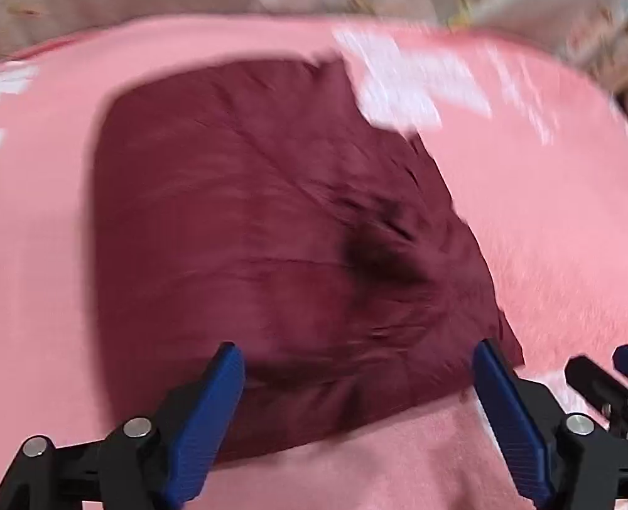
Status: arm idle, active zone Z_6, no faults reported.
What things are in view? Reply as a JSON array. ["dark red folded cloth item", "pink fabric surface", "gripper fingers"]
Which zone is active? Z_6
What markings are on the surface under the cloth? It has irregular white patches on it.
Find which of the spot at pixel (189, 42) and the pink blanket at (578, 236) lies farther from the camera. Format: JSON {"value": "spot at pixel (189, 42)"}
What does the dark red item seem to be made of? Thin, wrinkled fabric
